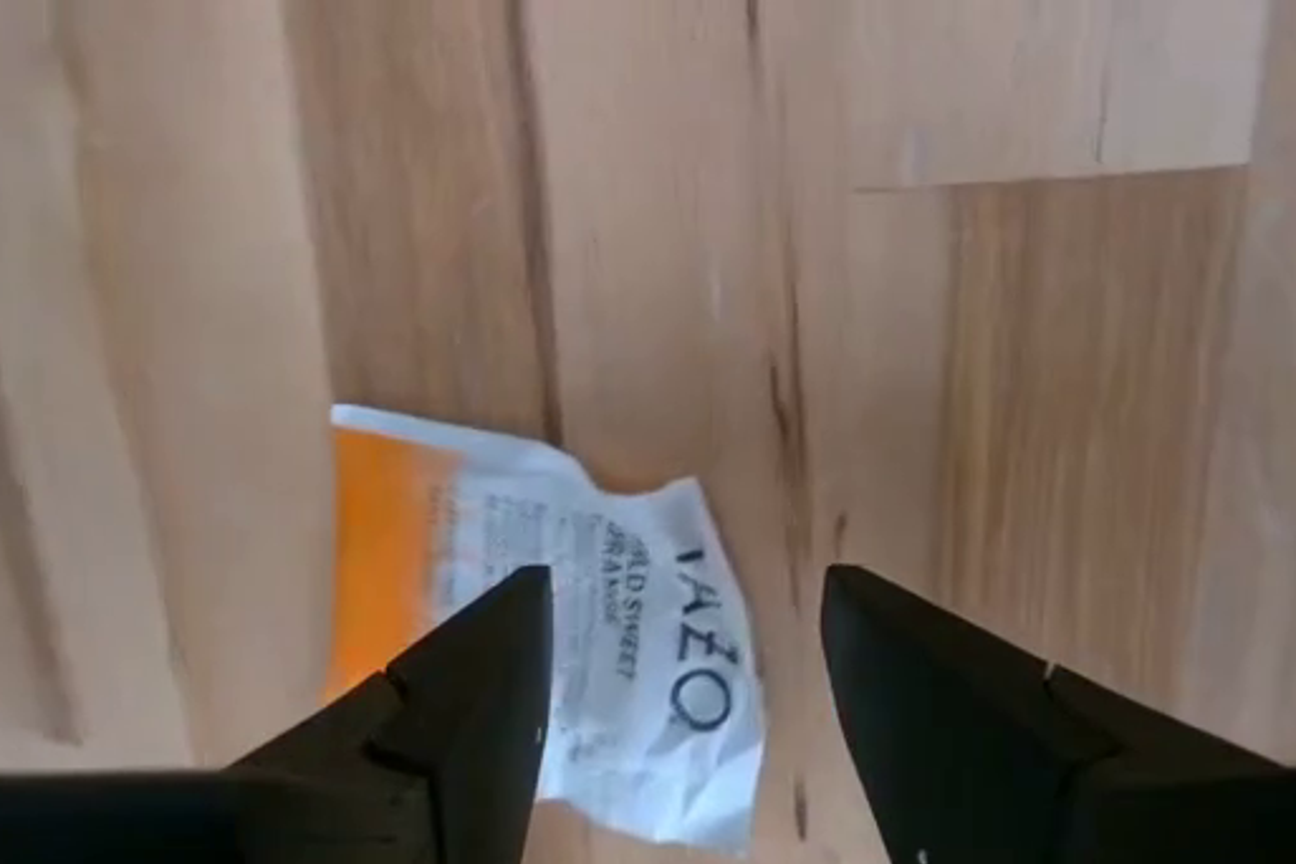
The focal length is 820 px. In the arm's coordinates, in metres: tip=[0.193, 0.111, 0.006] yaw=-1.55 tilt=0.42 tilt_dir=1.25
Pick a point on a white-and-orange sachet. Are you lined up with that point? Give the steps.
White-and-orange sachet: at (625, 648)
Going straight down, the gripper lands at: (767, 525)
Error right in the picture ≈ -0.024 m
Error up in the picture ≈ -0.025 m
Picture right, in the arm's axes = (cos(yaw), sin(yaw)) = (cos(-1.55), sin(-1.55)) = (0.021, -1.000)
Picture up, in the arm's axes = (-sin(yaw), cos(yaw)) = (1.000, 0.021)
Move = error right × picture right + error up × picture up = -0.024 × (0.021, -1.000) + (-0.025) × (1.000, 0.021) = (-0.026, 0.023) m
New position = tip + move = (0.193, 0.111) + (-0.026, 0.023) = (0.167, 0.134) m
Length of the move = √((-0.026)² + 0.023²) = 0.035 m
Lined up (within 0.02 m)? 0.035 ≥ 0.02, so no
